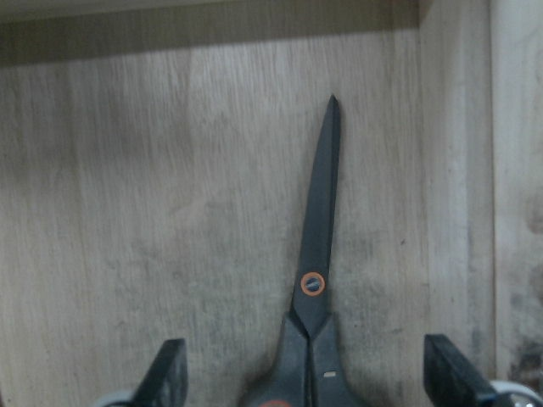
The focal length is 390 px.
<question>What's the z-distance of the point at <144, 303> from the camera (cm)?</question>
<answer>17.9</answer>
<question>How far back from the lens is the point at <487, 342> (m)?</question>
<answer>0.146</answer>
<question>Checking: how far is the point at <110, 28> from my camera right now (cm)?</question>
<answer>16.5</answer>
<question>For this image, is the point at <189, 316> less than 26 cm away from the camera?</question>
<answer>yes</answer>
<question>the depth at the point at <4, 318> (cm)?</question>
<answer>18.1</answer>
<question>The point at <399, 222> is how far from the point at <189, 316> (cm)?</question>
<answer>10.4</answer>
